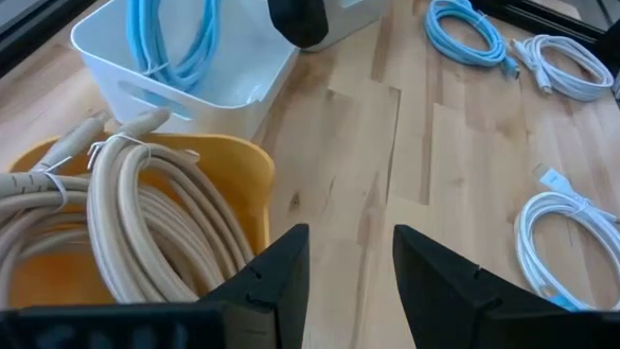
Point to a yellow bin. (254, 180)
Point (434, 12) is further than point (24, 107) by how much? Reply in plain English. Relative to point (24, 107), point (434, 12) is further back by 201 millimeters.
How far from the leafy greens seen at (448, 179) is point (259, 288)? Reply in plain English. I'd need a view that shows the leafy greens, and this one doesn't.
